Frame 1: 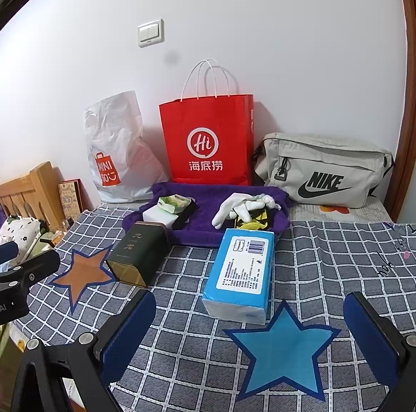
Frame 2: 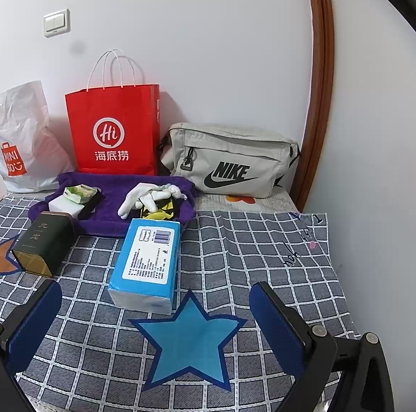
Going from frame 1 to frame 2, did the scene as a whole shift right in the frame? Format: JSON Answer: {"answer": "no"}
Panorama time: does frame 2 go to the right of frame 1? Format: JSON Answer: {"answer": "yes"}
